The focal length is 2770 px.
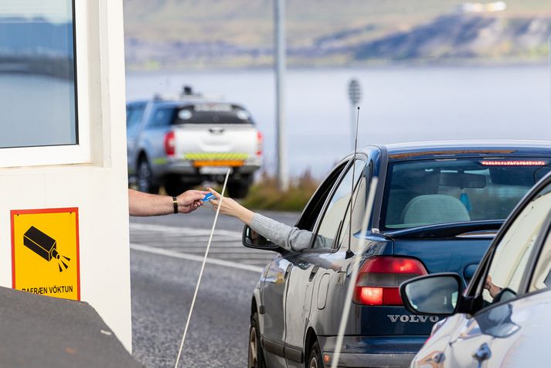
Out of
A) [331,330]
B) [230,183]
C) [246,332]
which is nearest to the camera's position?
[331,330]

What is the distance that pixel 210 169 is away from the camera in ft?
193

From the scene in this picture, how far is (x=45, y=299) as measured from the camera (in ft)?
36.6

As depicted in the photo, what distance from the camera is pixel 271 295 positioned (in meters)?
15.3

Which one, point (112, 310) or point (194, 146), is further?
point (194, 146)

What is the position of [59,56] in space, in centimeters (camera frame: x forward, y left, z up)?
(1322, 103, 61)

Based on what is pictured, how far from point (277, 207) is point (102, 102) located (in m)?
40.3

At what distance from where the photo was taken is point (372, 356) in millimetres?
11950

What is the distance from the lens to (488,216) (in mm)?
13436

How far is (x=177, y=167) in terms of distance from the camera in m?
58.3

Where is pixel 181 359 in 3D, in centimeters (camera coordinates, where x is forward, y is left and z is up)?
(2011, 68, -127)

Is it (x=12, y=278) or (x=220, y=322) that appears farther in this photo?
(x=220, y=322)

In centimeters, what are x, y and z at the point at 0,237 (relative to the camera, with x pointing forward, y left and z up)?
(1244, 124, -24)

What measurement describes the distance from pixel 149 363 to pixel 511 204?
6835 mm

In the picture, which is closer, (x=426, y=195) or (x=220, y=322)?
(x=426, y=195)

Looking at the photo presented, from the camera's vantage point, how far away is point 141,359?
66.3 ft

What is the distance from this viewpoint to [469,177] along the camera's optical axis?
13496 mm

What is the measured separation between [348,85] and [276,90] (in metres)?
1.79

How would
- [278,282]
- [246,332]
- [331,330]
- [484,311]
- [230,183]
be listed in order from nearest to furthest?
[484,311], [331,330], [278,282], [246,332], [230,183]

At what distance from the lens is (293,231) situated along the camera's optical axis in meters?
14.9

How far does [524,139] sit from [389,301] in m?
3.03

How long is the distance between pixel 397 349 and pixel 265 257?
2168 cm

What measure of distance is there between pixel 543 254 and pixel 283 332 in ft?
20.6
